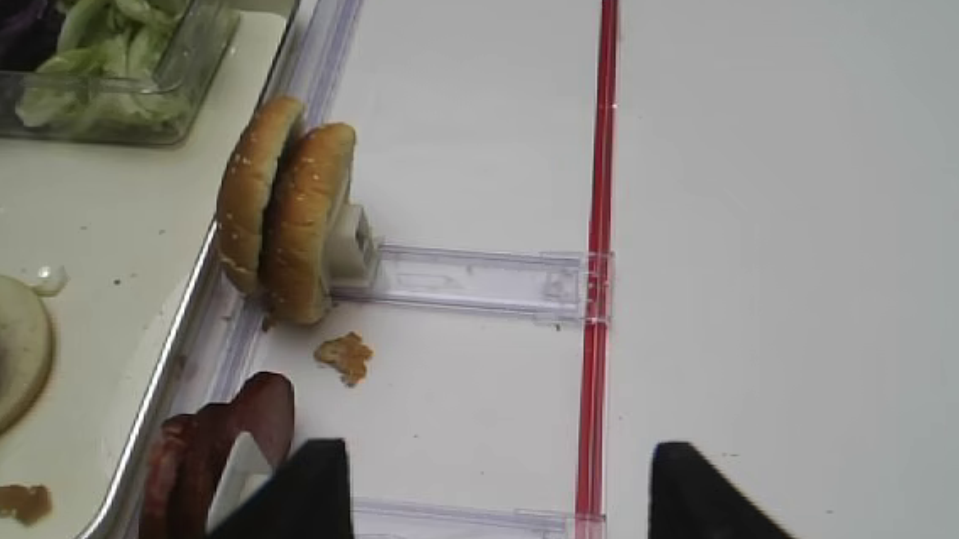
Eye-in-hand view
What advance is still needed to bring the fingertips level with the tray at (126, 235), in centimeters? Something like 28.8 cm.
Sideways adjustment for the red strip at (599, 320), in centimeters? Something like 4.6 cm right.
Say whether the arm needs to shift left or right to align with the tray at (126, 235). From what I can see, left.
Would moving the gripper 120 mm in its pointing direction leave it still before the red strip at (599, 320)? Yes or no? Yes
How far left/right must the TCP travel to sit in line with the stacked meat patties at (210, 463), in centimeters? 9.7 cm left, roughly.
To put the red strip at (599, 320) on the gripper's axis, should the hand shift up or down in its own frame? The gripper should go down.
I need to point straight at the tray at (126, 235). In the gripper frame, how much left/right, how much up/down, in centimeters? It's 18.2 cm left and 5.7 cm down.
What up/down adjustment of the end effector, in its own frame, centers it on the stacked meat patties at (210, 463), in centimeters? Go 8.6 cm down.
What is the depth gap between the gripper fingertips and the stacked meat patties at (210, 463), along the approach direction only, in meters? Around 0.137 m to go.
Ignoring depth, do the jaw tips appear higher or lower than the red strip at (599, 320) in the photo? The jaw tips are lower in the photo.
